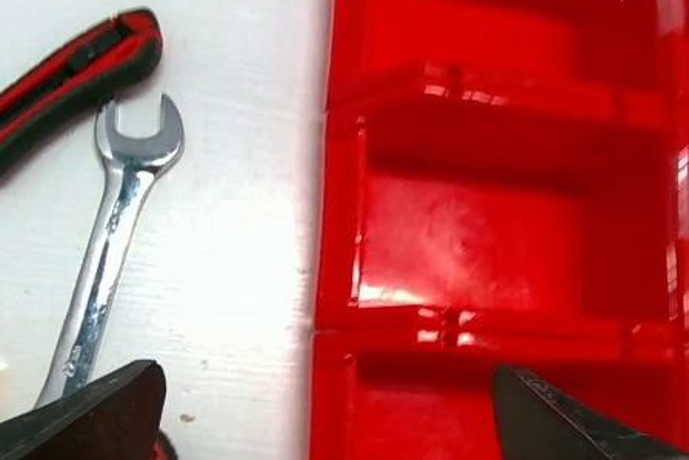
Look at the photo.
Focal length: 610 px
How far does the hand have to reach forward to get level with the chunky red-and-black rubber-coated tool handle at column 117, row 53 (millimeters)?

227 millimeters.

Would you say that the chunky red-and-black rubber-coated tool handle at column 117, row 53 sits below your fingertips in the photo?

No.

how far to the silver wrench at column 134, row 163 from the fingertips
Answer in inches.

Distance is 9.2 inches.

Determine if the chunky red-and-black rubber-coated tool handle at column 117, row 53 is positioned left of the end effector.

yes

